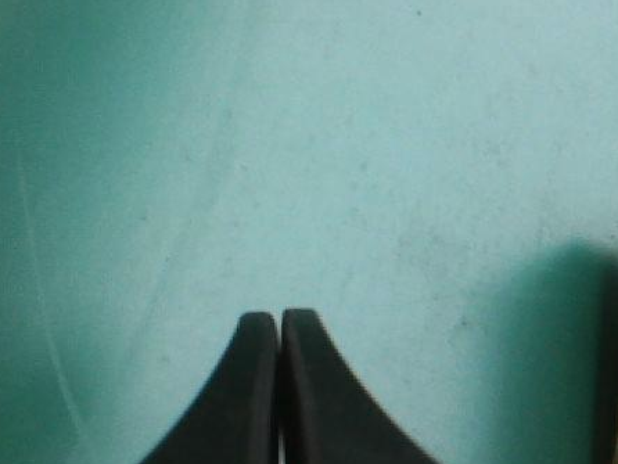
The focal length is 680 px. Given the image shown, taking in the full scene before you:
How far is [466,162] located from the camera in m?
0.328

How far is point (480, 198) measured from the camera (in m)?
0.327

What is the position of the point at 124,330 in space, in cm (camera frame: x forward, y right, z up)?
(24.7, -6.7, -3.5)

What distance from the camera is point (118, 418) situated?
0.790 feet

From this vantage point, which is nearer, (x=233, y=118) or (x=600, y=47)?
(x=233, y=118)

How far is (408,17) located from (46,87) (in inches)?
6.91

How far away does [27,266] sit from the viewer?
0.237m

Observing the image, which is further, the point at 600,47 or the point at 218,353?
the point at 600,47

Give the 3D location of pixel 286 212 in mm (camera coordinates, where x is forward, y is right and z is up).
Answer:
(284, -9, 8)

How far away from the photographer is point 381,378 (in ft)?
0.941

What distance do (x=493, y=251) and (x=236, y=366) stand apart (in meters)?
0.248

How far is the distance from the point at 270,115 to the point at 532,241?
0.142 metres

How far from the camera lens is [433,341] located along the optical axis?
0.987ft

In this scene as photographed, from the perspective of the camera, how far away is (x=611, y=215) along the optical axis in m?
0.361

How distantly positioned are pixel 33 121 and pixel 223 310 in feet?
0.330

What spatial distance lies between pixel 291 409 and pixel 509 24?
1.027 feet

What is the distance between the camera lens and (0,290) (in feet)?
0.762

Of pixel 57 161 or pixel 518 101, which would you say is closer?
pixel 57 161

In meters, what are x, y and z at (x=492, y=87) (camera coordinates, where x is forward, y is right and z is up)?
(0.345, 0.092, 0.073)

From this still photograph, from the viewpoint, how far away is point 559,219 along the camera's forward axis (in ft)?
1.133

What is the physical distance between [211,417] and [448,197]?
0.822 ft
